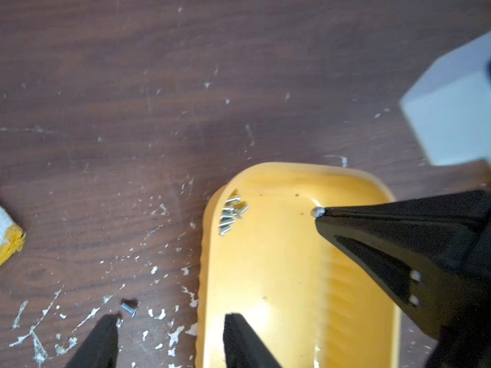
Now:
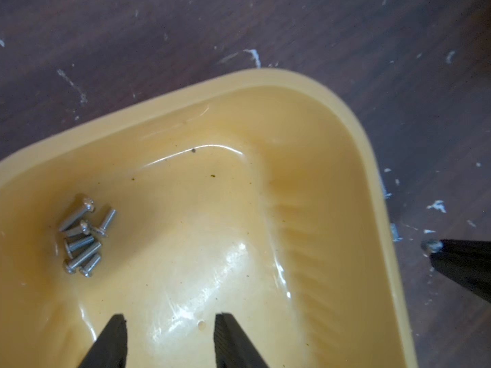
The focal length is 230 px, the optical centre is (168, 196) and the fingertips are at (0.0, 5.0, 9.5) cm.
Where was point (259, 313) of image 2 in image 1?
[298, 310]
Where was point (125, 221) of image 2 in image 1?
[250, 215]
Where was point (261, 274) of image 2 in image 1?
[308, 286]
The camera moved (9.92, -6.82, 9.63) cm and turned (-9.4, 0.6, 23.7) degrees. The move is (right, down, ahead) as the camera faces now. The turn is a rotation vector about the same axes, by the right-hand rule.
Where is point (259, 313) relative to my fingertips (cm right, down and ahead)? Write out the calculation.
Match in image 1: (298, 310)
Lens distortion: small
With the camera's turn undone = (298, 310) rotated by (9.4, -0.6, -23.7) degrees = (315, 210)
Shift in y = 210 - 313 = -103 px
Pixels from centre = 210 - 196 = 14 px
Depth = (focal length × move down - pixels from centre × move ahead) / shift = (230 × (-6.82) - 14 × 9.63) / (-103) = (-1568.6 - 134.82) / (-103) = -1703.42 / (-103) = 16.5 cm
Right of the camera ≈ 6.6 cm
Down from the camera ≈ 7.9 cm
Offset = (right, down, depth) - fingertips = (6.6, 7.9, 16.5) - (0.0, 5.0, 9.5) = (6.6, 2.9, 7.0) cm
If I closed now, would that point be between the fingertips? no
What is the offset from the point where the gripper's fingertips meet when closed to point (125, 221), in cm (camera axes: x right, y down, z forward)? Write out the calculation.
Match in image 1: (250, 215)
Lens distortion: small
With the camera's turn undone = (250, 215) rotated by (9.4, -0.6, -23.7) degrees = (241, 144)
Shift in x = 241 - 125 = 116 px
Pixels from centre = 241 - 168 = 73 px
Depth = (focal length × move right - pixels from centre × move ahead) / shift = (230 × 9.92 - 73 × 9.63) / 116 = (2281.6 - 702.99) / 116 = 1578.61 / 116 = 13.6 cm
Right of the camera = (x - centre x) × depth / focal length = (125 - 168) × 13.6 / 230 = -2.5 cm
Down from the camera = (y - centre y) × depth / focal length = (221 - 196) × 13.6 / 230 = 1.5 cm
Offset = (right, down, depth) - fingertips = (-2.5, 1.5, 13.6) - (0.0, 5.0, 9.5) = (-2.5, -3.5, 4.1) cm
If I closed now, would that point be between the fingertips? no
